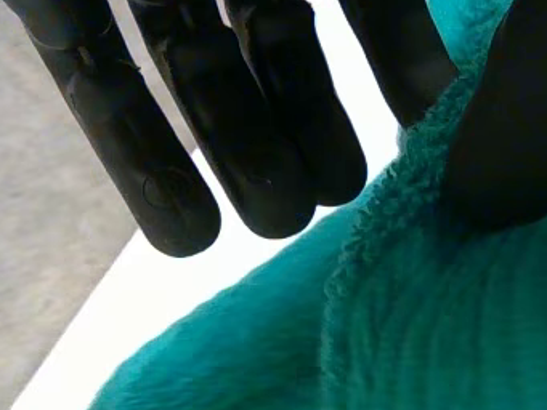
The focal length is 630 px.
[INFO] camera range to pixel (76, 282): 50.4 centimetres.
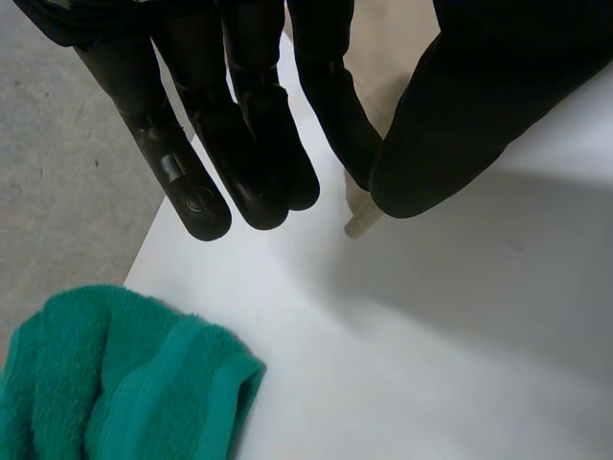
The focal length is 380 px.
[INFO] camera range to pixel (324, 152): 25.8 centimetres.
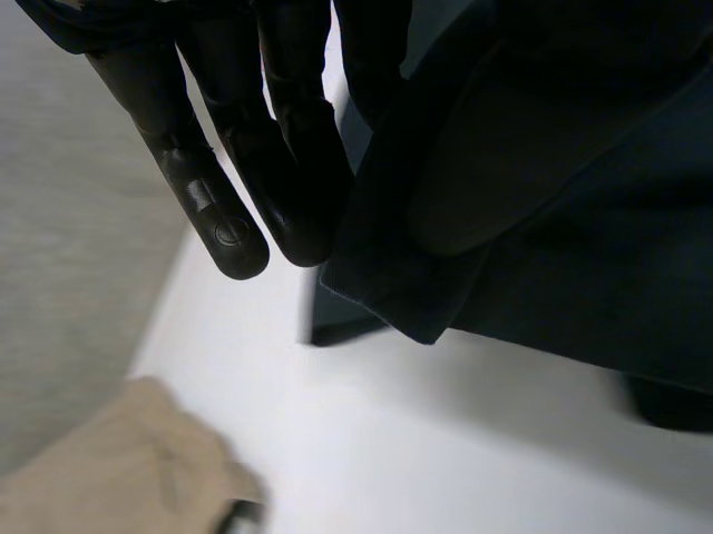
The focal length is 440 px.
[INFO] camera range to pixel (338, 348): 33.1 centimetres.
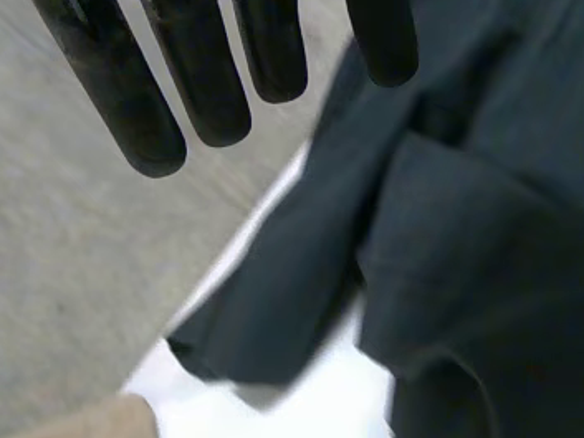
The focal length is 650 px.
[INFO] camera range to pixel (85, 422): 51.6 centimetres.
